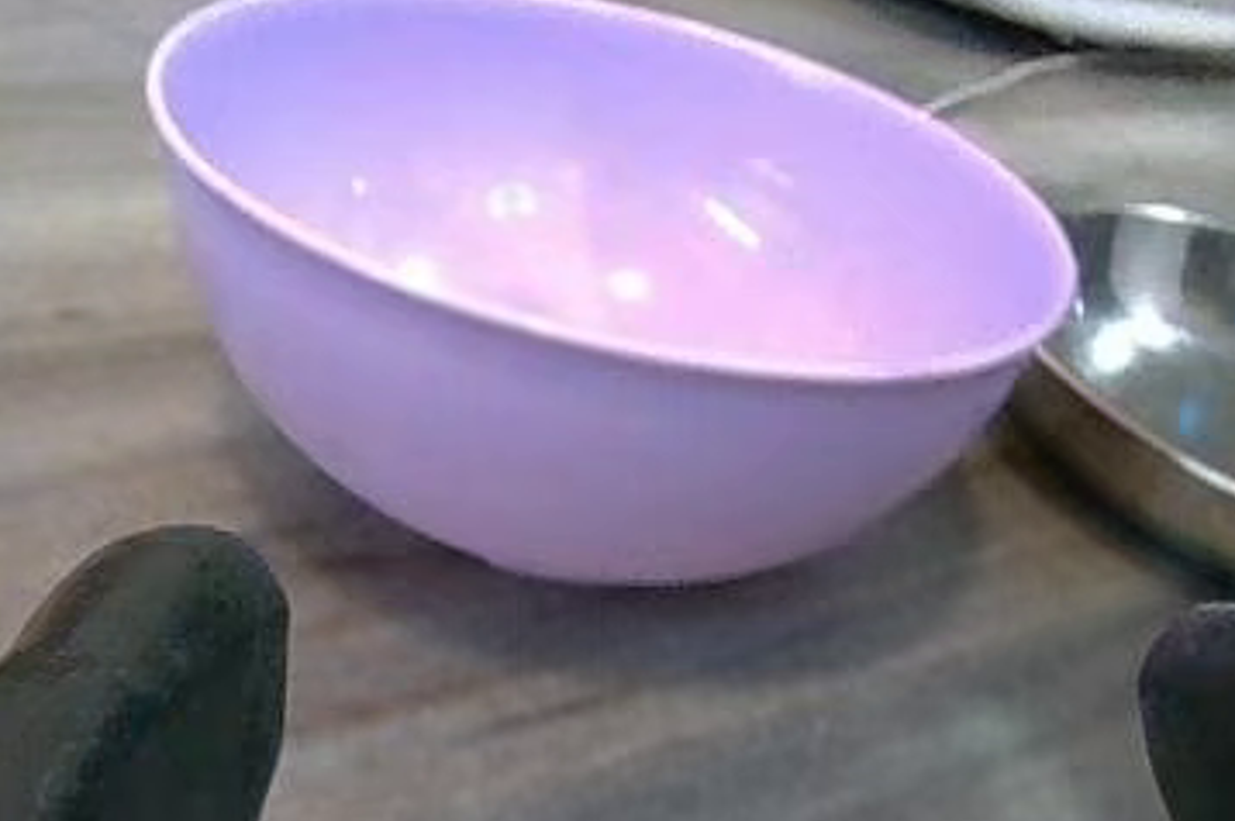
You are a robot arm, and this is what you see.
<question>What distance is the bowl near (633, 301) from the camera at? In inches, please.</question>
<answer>10.9 in</answer>
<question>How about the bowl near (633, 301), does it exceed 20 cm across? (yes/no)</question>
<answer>no</answer>
